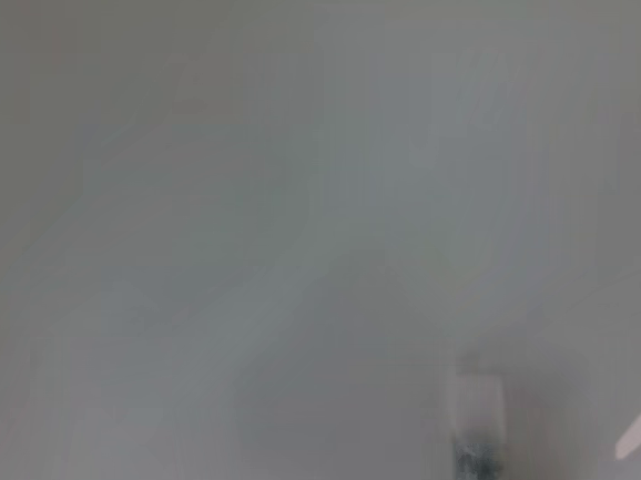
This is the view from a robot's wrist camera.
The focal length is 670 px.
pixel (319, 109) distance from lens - 0.195 m.
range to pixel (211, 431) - 0.191 m.
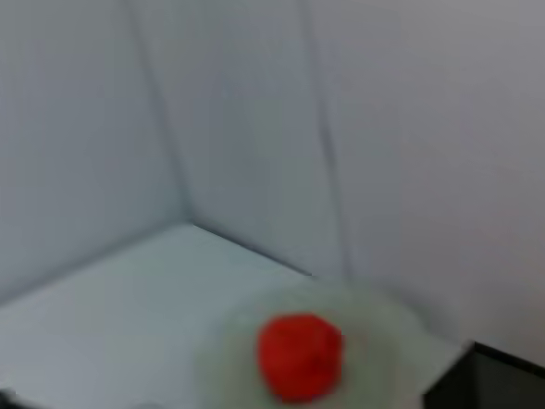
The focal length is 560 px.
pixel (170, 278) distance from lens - 0.774 m.
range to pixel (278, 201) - 0.702 m.
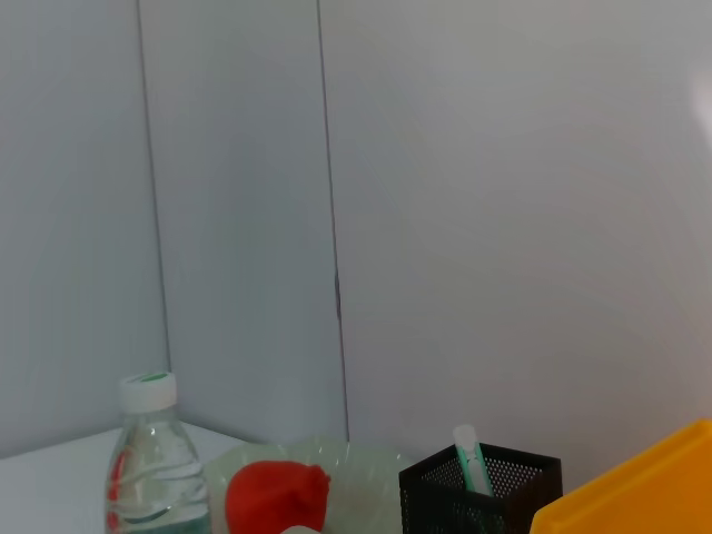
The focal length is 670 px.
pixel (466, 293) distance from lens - 0.573 m.
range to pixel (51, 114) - 0.866 m.
